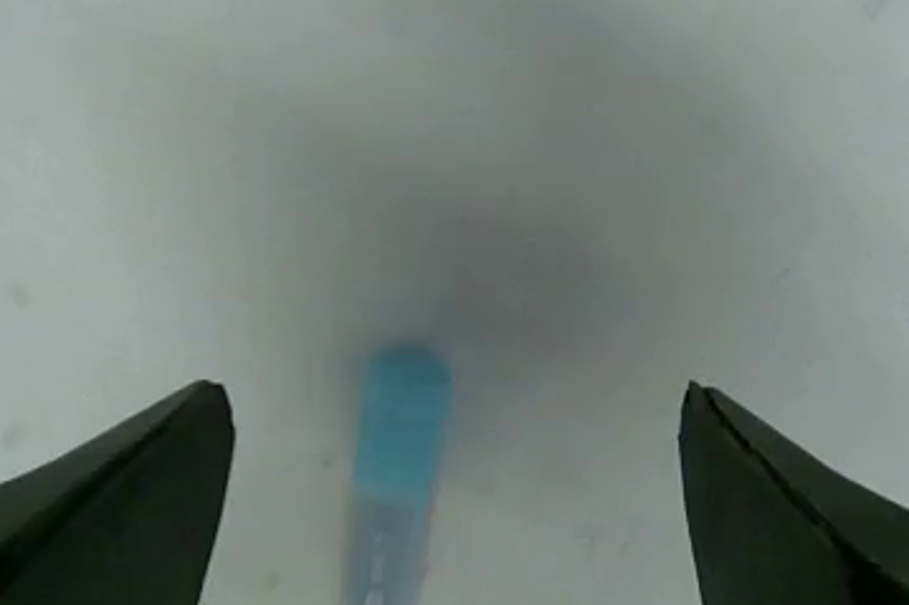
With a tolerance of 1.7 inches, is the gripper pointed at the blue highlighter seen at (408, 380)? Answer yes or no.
No
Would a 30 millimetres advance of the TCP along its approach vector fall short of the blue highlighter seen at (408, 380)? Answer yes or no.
Yes
